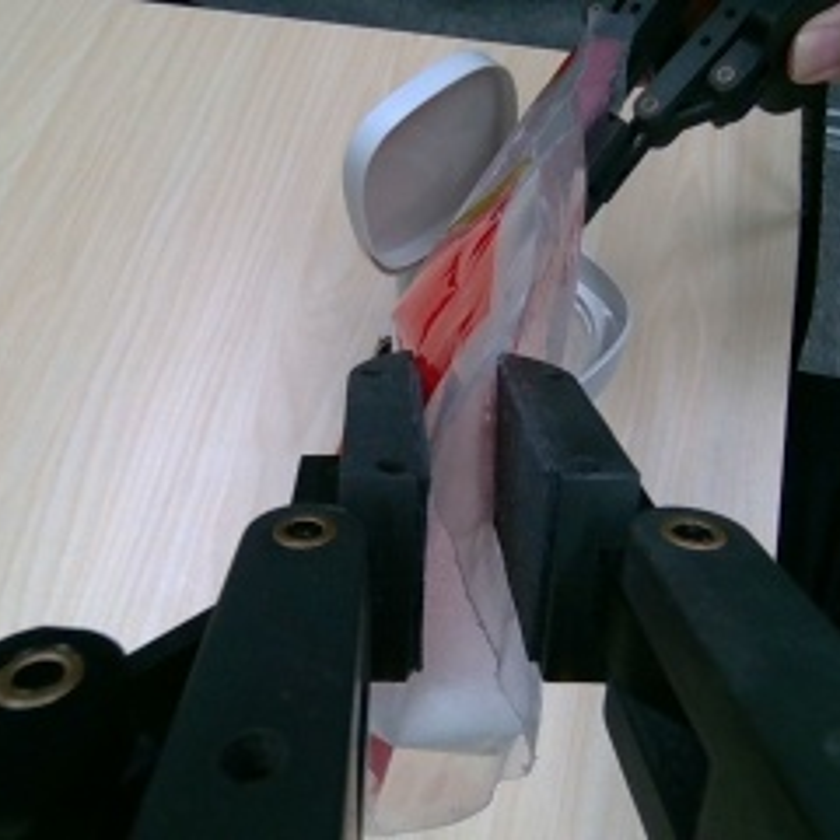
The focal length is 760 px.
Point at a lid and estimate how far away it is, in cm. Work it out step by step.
Pixel: (428, 138)
Endpoints: (361, 240), (481, 56)
Span in the image = sqrt((481 - 361)^2 + (240 - 56)^2) = 220 px
Real span ≈ 7.4 cm
Distance from the camera = focal length * real span / span in the image = 760 * 7.4 / 220 = 25.6 cm
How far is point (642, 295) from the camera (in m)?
0.417
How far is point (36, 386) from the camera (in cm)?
42.2
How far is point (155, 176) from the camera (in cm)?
47.8
